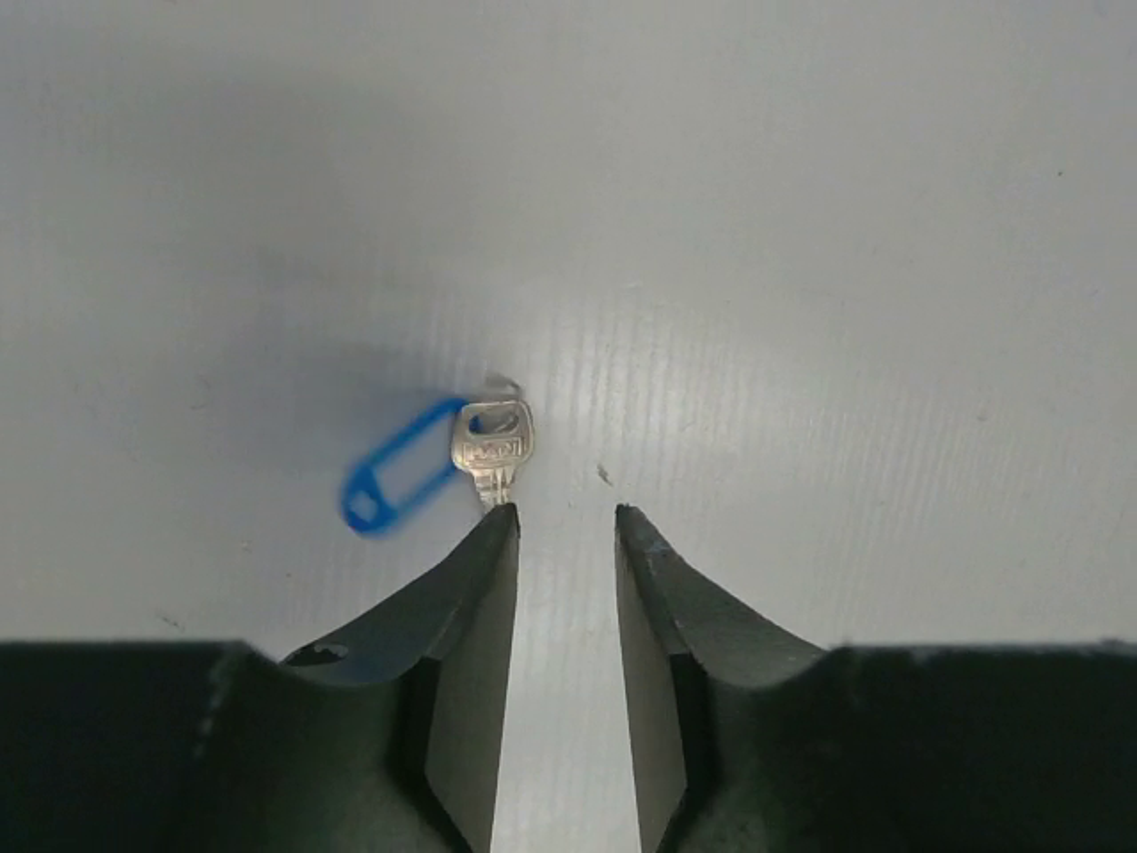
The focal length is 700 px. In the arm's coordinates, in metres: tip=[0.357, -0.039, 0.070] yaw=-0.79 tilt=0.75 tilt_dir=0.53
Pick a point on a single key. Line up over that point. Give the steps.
Single key: at (491, 438)
Where the gripper would land: (522, 464)
Gap right in the image: about -0.010 m
Gap up in the image: about 0.008 m
Image right, in the arm's axes = (cos(yaw), sin(yaw)) = (cos(-0.79), sin(-0.79)) = (0.704, -0.710)
Image up, in the arm's axes = (-sin(yaw), cos(yaw)) = (0.710, 0.704)
Move = gap right * image right + gap up * image up = -0.010 * (0.704, -0.710) + 0.008 * (0.710, 0.704) = (-0.001, 0.013) m
Goal = tip + move = (0.357, -0.039) + (-0.001, 0.013) = (0.356, -0.026) m
Length of the move = sqrt((-0.001)^2 + 0.013^2) = 0.013 m
Lined up to begin with (within 0.02 m)? 0.013 < 0.02, so yes
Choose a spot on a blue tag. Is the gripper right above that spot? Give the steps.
Blue tag: at (395, 470)
Where the gripper would land: (522, 464)
Gap right in the image: about -0.037 m
Gap up in the image: about 0.000 m
Image right, in the arm's axes = (cos(yaw), sin(yaw)) = (cos(-0.79), sin(-0.79)) = (0.704, -0.710)
Image up, in the arm's axes = (-sin(yaw), cos(yaw)) = (0.710, 0.704)
Move = gap right * image right + gap up * image up = -0.037 * (0.704, -0.710) + 0.000 * (0.710, 0.704) = (-0.026, 0.026) m
Goal = tip + move = (0.357, -0.039) + (-0.026, 0.026) = (0.331, -0.013) m
Length of the move = sqrt((-0.026)^2 + 0.026^2) = 0.037 m
Lined up (within 0.02 m)? 0.037 >= 0.02, so no
